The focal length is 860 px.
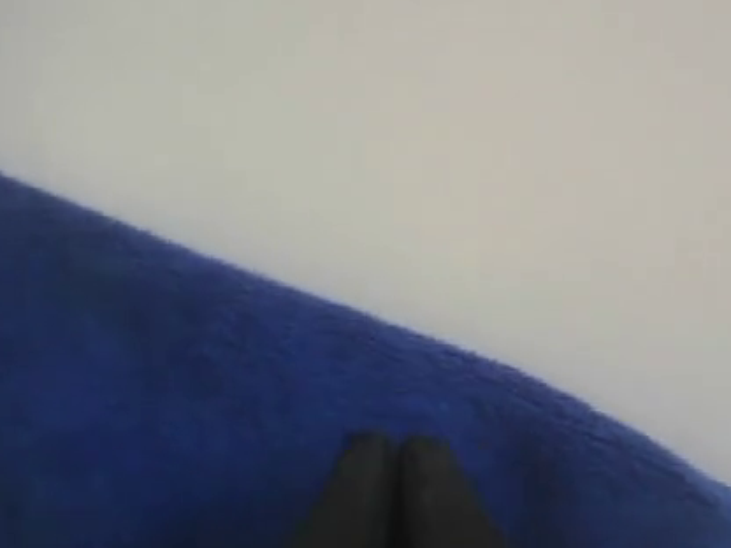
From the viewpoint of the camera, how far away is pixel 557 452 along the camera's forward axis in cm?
12.7

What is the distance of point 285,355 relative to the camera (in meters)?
0.135

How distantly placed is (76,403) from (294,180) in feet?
0.166

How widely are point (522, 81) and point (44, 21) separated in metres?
0.087

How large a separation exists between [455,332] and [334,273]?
0.023 meters

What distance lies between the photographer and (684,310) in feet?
0.452

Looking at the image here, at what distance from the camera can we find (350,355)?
0.134 metres

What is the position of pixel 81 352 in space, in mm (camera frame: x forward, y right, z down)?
(139, -45, 12)

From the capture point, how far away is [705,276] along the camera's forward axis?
13.8 cm

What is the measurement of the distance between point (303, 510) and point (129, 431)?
0.030 m

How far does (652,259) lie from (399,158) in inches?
1.77

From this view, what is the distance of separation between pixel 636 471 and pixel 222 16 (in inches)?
4.07

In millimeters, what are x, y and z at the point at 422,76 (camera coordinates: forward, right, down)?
(149, 10, -34)

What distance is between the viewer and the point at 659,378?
0.450ft

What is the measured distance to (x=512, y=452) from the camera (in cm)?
12.8

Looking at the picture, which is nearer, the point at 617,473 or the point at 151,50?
the point at 617,473

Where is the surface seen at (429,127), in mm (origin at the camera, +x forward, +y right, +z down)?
(148, 11, -25)

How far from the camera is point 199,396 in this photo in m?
0.136

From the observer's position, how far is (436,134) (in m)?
0.147
